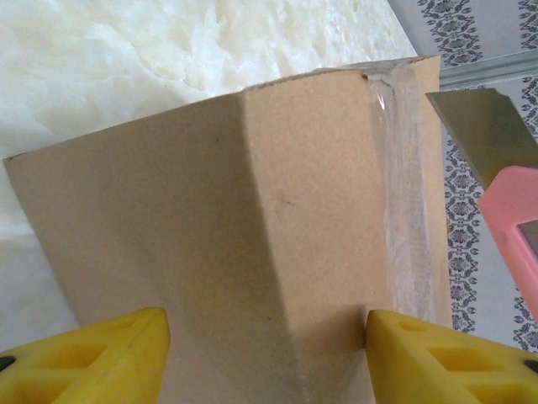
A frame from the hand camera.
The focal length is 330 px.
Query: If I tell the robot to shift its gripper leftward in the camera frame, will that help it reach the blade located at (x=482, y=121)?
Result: No.
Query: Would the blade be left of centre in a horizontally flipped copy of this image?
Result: Yes.
